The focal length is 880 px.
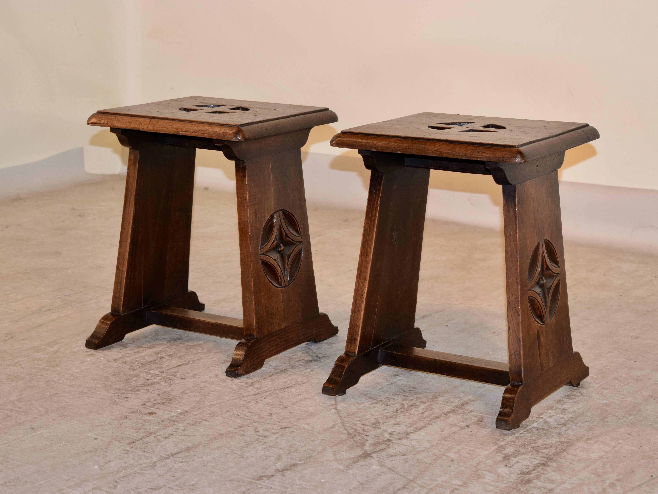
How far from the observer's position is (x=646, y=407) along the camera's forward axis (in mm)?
2397

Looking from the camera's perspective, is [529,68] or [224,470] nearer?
[224,470]

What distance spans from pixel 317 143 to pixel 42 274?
202cm

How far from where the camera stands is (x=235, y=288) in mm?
3453

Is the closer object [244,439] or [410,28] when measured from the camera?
[244,439]

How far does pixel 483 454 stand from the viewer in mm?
2105

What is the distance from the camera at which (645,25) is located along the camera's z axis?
160 inches

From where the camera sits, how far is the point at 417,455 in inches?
82.6

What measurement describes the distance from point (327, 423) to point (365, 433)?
0.36 feet

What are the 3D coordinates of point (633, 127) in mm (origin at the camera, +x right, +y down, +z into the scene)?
(1457, -574, 4230)

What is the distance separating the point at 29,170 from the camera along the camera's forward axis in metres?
5.27

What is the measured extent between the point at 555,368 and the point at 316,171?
2.93 m

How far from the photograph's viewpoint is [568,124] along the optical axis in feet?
8.22

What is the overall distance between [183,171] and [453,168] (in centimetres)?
99

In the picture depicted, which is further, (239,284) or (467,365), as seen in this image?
(239,284)

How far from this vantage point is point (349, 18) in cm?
486

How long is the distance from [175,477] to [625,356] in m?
1.53

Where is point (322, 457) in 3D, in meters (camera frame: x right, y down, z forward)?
(-0.02, 0.50, 2.07)

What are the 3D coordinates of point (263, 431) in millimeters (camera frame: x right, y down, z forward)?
(-164, 464, 2204)

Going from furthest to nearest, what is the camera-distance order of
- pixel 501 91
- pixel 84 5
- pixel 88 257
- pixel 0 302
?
1. pixel 84 5
2. pixel 501 91
3. pixel 88 257
4. pixel 0 302

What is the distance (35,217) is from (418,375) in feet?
8.77

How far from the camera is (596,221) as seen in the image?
4.42m

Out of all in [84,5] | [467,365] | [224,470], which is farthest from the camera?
[84,5]
